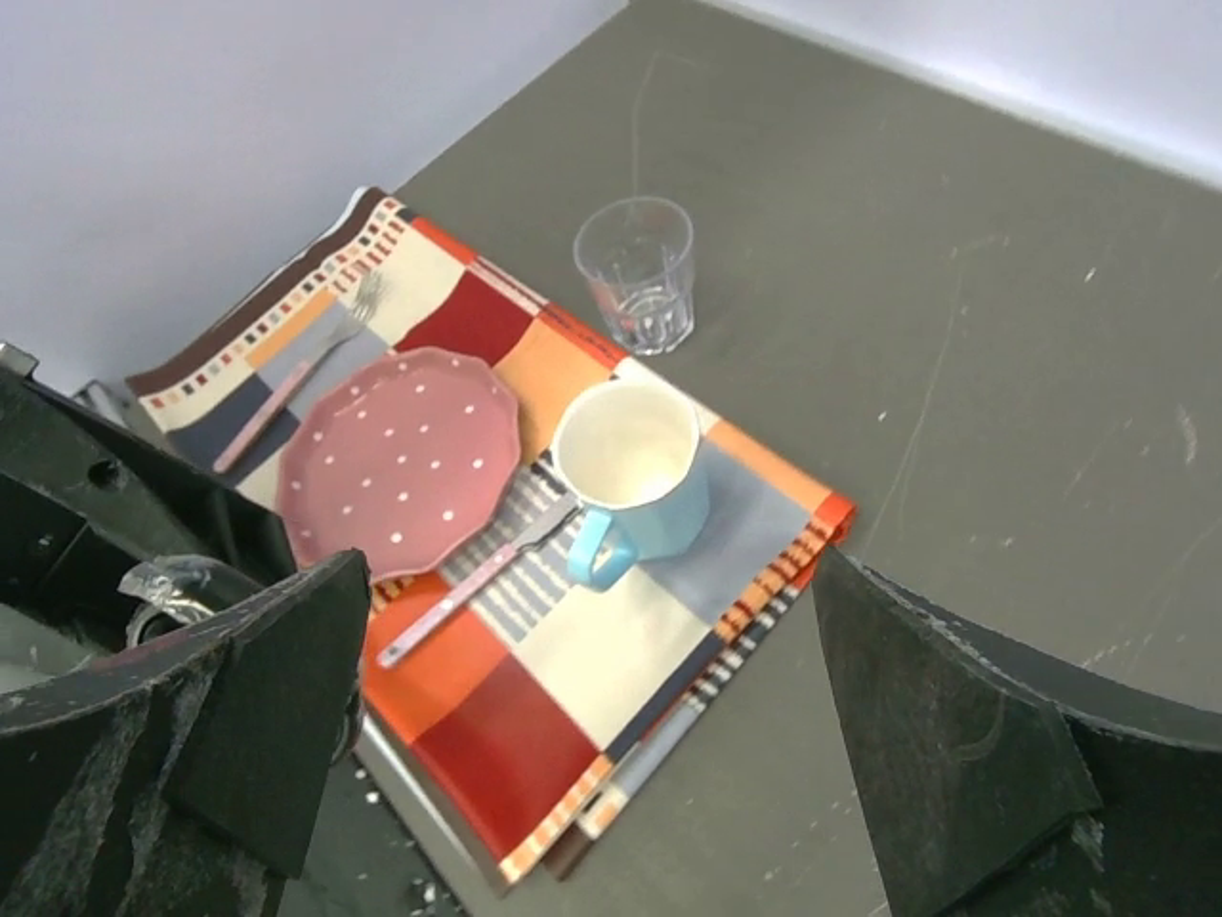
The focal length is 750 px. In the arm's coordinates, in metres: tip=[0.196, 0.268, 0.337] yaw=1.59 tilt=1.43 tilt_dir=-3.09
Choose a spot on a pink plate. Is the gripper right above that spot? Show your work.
Pink plate: at (396, 469)
Where the gripper would land: (720, 795)
Error right in the picture ≈ -0.225 m
Error up in the picture ≈ 0.230 m
Picture right, in the arm's axes = (cos(yaw), sin(yaw)) = (cos(1.59), sin(1.59)) = (-0.019, 1.000)
Picture up, in the arm's axes = (-sin(yaw), cos(yaw)) = (-1.000, -0.019)
Move = error right · picture right + error up · picture up = -0.225 · (-0.019, 1.000) + 0.230 · (-1.000, -0.019) = (-0.226, -0.229) m
Target = tip + move = (0.196, 0.268) + (-0.226, -0.229) = (-0.030, 0.039) m
Distance to move = √((-0.226)² + (-0.229)²) = 0.322 m
Lined up (within 0.02 m)? 0.322 ≥ 0.02, so no
